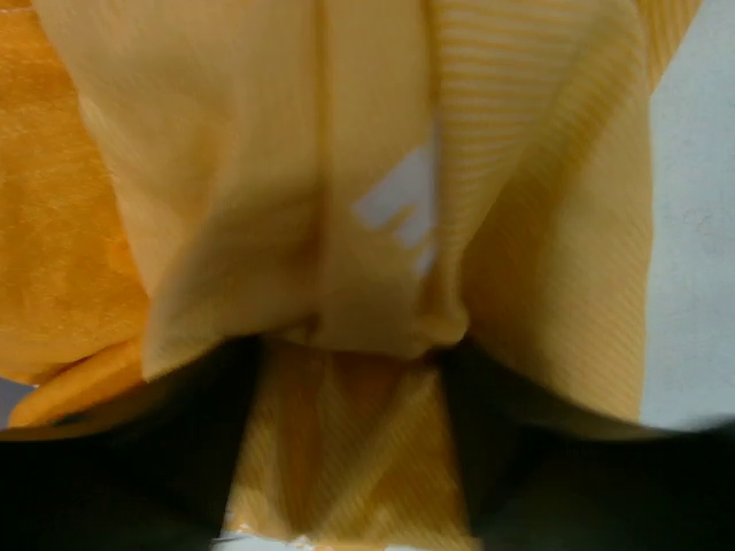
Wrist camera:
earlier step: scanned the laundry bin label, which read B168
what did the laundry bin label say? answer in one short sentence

the laundry bin label said B168.

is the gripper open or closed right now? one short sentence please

it's open, with a clear gap between its fingers.

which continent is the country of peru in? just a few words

south america

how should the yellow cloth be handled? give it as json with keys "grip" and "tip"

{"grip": "gentle but firm pinch on a fold", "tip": "lift slowly so it doesn't snag or drag the orange fabric along"}

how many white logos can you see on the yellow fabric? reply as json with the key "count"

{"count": 1}

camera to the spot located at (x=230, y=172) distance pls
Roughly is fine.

around 9 cm

